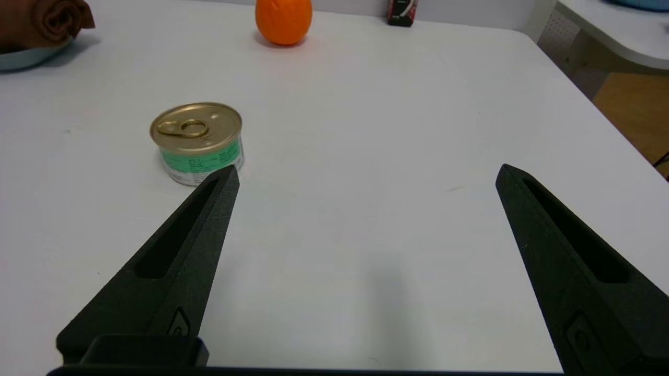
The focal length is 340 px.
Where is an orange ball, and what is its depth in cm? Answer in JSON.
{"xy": [291, 25], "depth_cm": 42.6}
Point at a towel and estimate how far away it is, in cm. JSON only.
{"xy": [40, 22], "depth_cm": 33.9}
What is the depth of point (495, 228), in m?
0.252
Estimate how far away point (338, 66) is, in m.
0.429
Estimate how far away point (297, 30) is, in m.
0.436
